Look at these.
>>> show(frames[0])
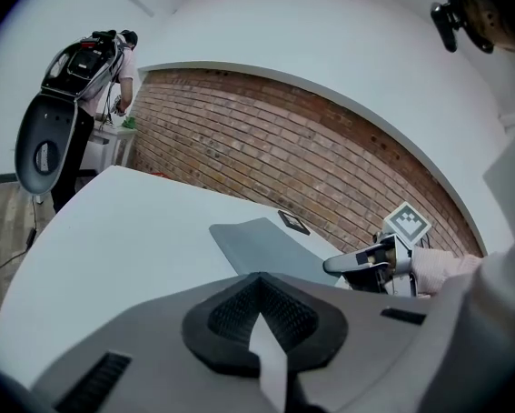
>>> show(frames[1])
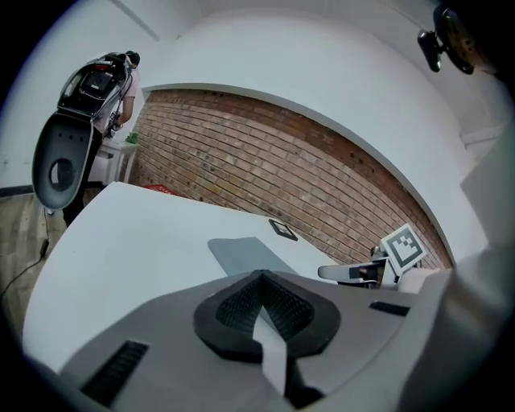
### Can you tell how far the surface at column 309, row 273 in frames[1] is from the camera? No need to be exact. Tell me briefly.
The surface at column 309, row 273 in frames[1] sits about 32 centimeters away.

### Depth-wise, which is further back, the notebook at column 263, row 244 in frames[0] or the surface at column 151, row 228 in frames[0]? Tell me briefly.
the notebook at column 263, row 244 in frames[0]

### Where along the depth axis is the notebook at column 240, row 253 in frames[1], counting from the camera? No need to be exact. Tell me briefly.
Looks like 27 centimeters.

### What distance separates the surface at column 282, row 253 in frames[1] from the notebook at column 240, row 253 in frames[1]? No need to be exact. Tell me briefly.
Straight line: 16 centimeters.

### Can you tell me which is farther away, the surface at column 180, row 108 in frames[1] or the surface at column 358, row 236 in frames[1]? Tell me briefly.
The surface at column 180, row 108 in frames[1] is the more distant one.

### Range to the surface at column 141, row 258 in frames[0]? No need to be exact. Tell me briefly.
It's 13 centimeters away.

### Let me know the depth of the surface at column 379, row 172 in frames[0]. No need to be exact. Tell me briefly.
The surface at column 379, row 172 in frames[0] sits about 62 centimeters away.

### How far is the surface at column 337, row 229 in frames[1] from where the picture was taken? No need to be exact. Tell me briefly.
Approximately 73 centimeters.

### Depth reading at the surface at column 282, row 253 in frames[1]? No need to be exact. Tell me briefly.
Roughly 36 centimeters from the viewpoint.

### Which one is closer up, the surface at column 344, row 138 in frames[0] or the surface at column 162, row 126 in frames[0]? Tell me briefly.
The surface at column 344, row 138 in frames[0] is in front.

